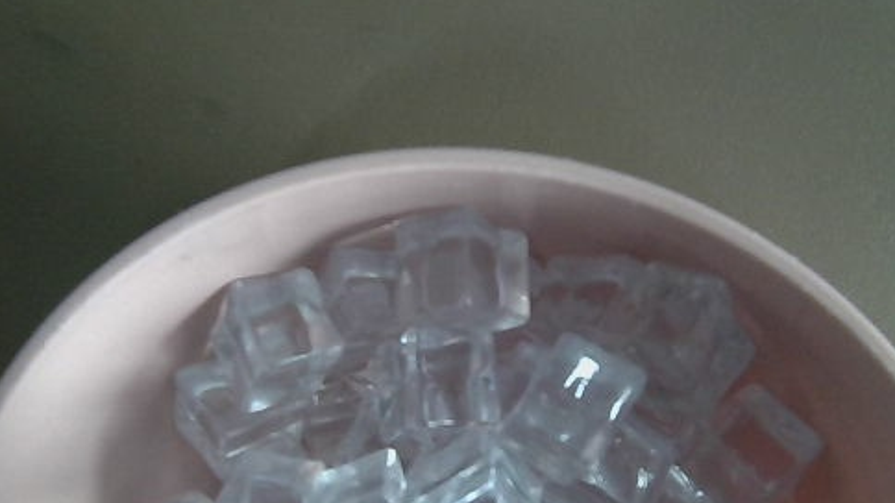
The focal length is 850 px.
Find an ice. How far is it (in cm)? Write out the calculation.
Pixel: (465, 267)
Endpoints: (402, 272), (528, 268)
Size in the image = sqrt((528 - 402)**2 + (272 - 268)**2) = 126 px
True size ~ 2.7 cm
Depth = focal length * true size / size in the image = 850 * 2.7 / 126 = 18.2 cm
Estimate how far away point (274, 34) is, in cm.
23.7
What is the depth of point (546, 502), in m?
0.192
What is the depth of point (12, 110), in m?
0.244
